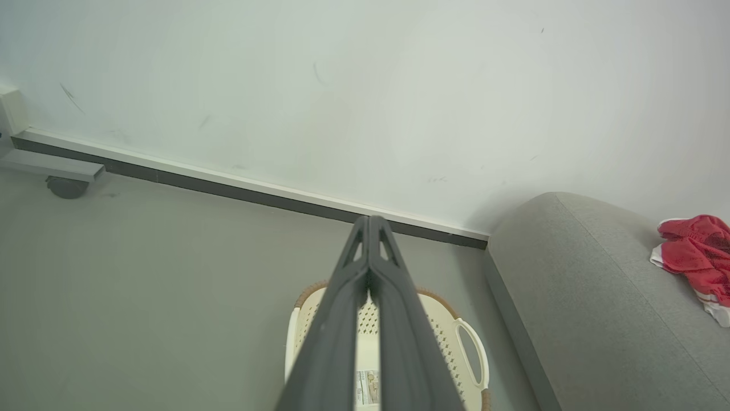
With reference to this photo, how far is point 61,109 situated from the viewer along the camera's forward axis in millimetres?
501

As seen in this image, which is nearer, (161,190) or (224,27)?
(224,27)

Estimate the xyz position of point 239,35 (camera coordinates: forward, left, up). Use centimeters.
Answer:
(46.7, 21.9, 31.8)

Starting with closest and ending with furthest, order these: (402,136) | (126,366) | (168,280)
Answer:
(126,366) < (168,280) < (402,136)

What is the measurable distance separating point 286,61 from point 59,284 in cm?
52.9

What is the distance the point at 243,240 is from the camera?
23.76 inches

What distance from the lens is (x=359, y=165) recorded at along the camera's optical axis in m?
0.66

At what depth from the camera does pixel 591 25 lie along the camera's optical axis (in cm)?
50.8

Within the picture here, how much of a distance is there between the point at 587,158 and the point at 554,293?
16.23 inches

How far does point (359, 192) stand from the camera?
0.71m

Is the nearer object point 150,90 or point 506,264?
point 150,90

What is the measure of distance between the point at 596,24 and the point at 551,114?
0.595 feet

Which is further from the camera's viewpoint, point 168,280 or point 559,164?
point 559,164

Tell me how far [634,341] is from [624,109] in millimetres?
542

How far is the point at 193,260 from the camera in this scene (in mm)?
527

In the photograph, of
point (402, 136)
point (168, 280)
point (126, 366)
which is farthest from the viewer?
point (402, 136)

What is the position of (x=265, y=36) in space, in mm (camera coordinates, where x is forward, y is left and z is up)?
(473, 176, 319)

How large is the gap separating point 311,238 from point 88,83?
52.5 centimetres

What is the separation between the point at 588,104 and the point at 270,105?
0.71 metres

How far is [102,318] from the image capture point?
404 mm

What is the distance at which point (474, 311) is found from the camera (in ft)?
2.29

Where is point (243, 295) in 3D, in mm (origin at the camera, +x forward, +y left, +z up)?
(515, 229, -143)

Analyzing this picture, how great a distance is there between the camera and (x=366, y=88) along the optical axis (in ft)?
1.80
